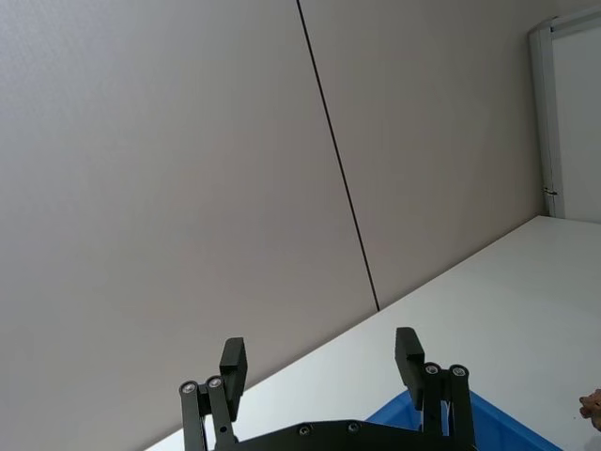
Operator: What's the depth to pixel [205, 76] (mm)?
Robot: 431 millimetres.
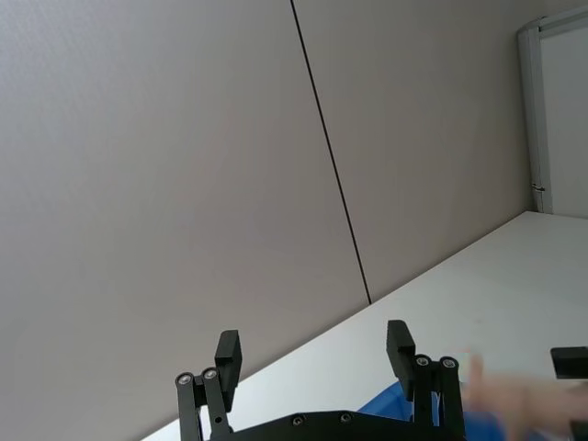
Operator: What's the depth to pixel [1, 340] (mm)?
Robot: 373 millimetres.
